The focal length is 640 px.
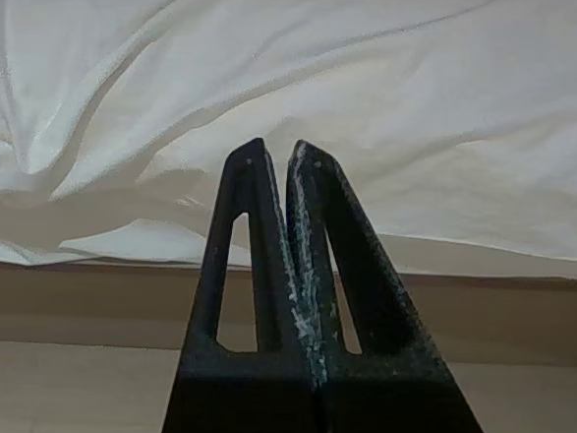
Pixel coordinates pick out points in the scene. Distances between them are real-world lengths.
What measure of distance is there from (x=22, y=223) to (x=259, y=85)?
31.4cm

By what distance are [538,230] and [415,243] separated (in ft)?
0.365

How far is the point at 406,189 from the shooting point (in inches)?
23.08

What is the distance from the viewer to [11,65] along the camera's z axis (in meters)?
0.534

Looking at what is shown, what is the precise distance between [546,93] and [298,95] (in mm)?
210

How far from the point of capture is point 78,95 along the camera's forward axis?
542 mm

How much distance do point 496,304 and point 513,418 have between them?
0.192m

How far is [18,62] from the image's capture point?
21.07 inches

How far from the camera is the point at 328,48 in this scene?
0.540 meters

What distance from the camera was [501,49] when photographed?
0.547 m

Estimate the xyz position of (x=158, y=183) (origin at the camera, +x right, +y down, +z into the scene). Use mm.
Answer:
(-125, -32, 599)

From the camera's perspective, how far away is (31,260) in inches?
28.23

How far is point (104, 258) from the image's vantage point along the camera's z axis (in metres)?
0.725

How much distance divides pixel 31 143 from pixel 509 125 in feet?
1.360

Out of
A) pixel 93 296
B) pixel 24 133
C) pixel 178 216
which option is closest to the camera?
pixel 24 133

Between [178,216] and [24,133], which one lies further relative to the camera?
[178,216]

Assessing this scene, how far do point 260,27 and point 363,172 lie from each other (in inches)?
6.19

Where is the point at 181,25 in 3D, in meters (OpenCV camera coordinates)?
(-0.096, -0.171, 0.554)

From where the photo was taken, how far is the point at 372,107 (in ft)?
1.785

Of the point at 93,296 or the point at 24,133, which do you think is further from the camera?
the point at 93,296

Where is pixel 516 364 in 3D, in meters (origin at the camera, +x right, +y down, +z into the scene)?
(0.350, 0.228, 1.022)

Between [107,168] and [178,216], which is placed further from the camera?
[178,216]

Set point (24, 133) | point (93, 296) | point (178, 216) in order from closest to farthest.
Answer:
point (24, 133)
point (178, 216)
point (93, 296)
